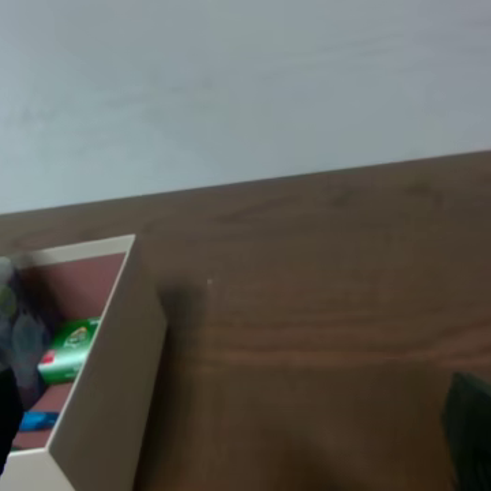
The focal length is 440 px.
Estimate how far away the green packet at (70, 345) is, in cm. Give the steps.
True size: about 5.6 cm
Edge pixels: (50, 384), (85, 319)
Apparent size = sqrt((85 - 50)^2 + (384 - 319)^2) = 74 px
Distance from the camera = focal length * true size / apparent size = 440 * 5.6 / 74 = 33.3 cm
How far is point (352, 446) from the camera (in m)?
0.259
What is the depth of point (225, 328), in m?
0.372
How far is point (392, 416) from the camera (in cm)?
27.0
